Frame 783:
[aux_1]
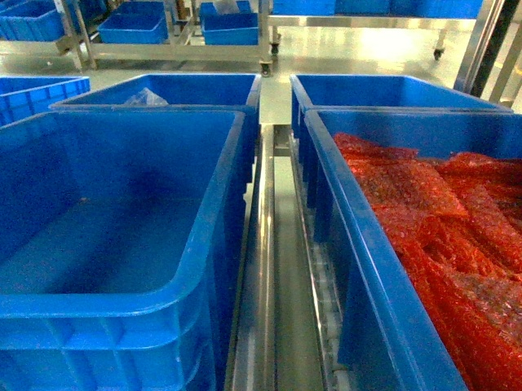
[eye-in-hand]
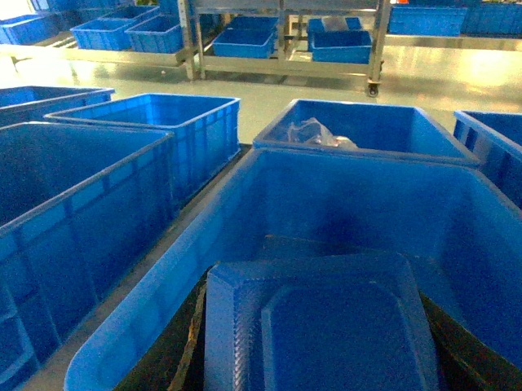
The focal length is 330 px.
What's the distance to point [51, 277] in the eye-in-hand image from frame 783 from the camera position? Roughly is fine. It's 0.34 m away.
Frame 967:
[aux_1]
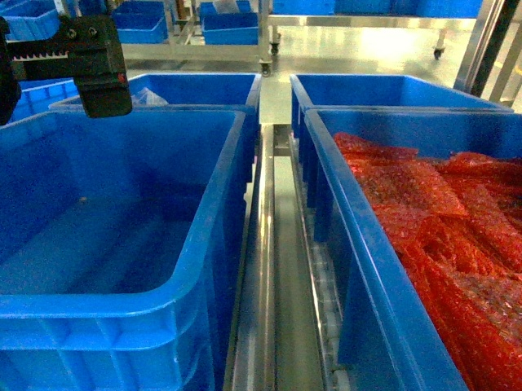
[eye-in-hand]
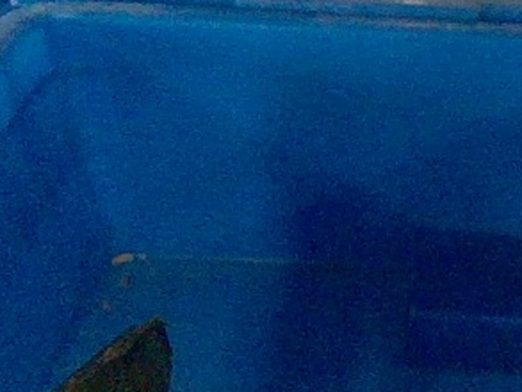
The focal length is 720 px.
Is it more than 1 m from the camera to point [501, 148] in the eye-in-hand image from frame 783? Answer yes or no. No.
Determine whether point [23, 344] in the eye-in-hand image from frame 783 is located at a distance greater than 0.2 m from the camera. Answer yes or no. Yes.
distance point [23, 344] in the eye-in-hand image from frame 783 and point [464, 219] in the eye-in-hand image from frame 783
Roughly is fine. Estimated: 0.54 m.
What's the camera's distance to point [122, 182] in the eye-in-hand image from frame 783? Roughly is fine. Maybe 0.46 m.
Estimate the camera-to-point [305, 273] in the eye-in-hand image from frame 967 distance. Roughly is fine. It's roughly 0.43 m from the lens.
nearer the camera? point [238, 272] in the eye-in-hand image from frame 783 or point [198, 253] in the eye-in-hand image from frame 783 Point [238, 272] in the eye-in-hand image from frame 783 is closer.
